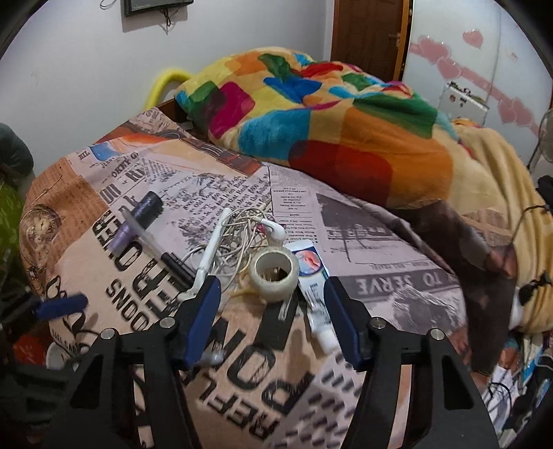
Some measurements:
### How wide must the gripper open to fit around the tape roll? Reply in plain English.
It's about 35 millimeters across.

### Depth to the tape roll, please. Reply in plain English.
Depth: 165 millimeters.

